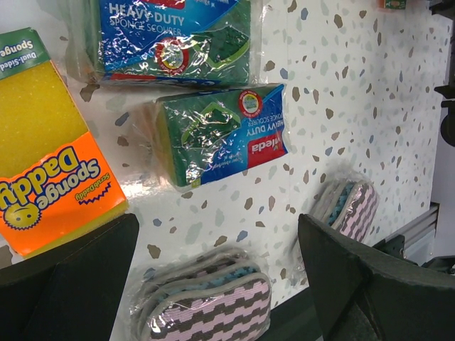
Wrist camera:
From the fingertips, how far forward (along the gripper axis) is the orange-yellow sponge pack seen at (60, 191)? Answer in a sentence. The axial distance from the jaws to the orange-yellow sponge pack seen at (60, 191) is 22 mm.
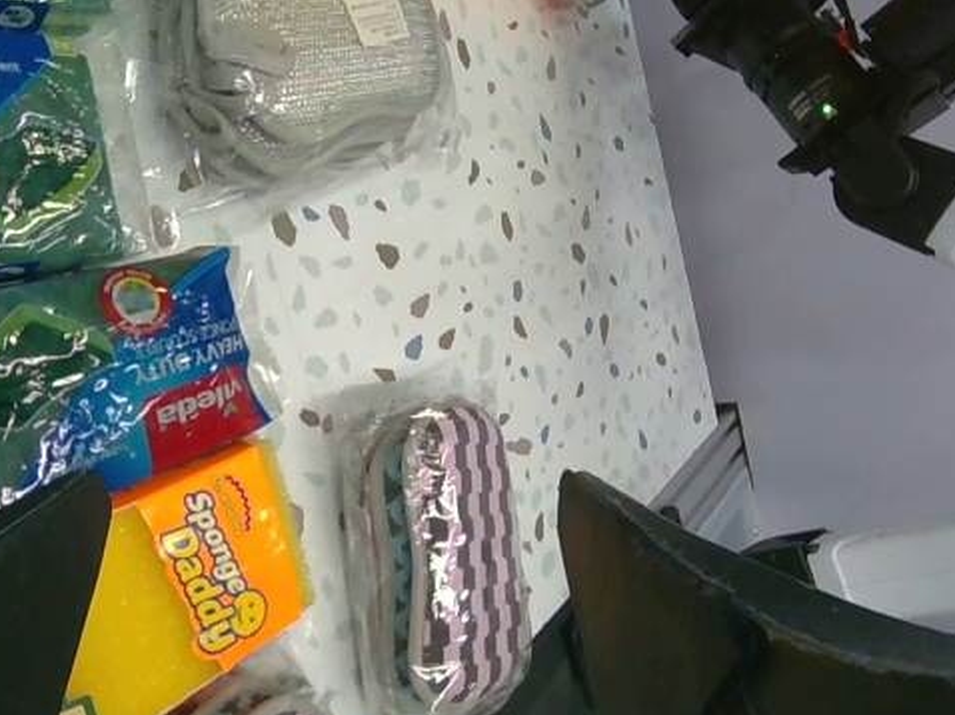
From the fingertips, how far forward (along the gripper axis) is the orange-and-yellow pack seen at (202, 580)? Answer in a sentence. The axial distance from the jaws to the orange-and-yellow pack seen at (202, 580) is 40 mm.
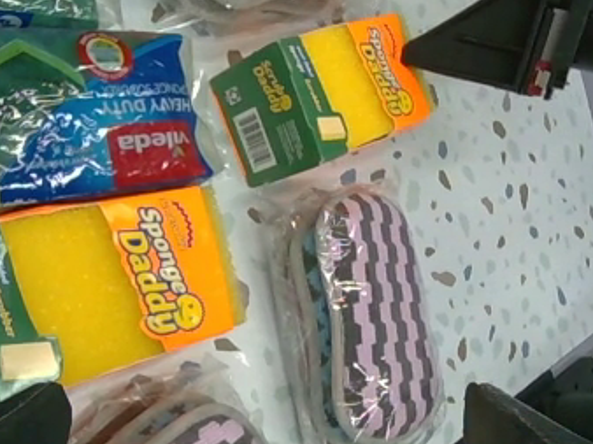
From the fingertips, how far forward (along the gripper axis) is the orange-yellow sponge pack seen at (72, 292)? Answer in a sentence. The axial distance from the jaws to the orange-yellow sponge pack seen at (72, 292) is 100 mm.
